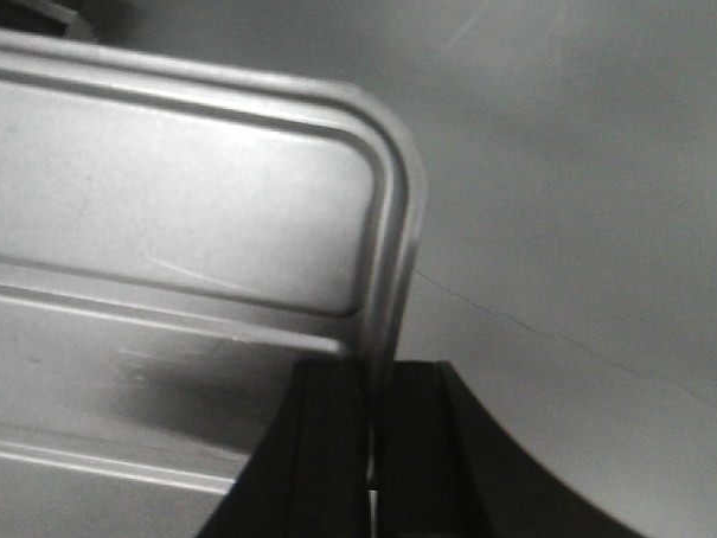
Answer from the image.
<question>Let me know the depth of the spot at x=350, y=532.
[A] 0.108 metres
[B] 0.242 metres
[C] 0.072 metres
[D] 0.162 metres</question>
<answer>C</answer>
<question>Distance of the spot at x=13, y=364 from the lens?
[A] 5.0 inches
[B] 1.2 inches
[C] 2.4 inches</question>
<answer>A</answer>
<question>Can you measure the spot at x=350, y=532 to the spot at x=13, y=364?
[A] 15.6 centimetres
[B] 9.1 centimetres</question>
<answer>B</answer>
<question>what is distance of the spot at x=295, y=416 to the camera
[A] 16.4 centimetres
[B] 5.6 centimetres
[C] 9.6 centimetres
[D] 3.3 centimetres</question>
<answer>C</answer>
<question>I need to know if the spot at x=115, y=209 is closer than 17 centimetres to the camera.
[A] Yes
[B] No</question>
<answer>A</answer>
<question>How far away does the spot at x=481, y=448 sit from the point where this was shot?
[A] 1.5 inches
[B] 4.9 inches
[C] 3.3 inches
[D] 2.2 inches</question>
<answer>C</answer>
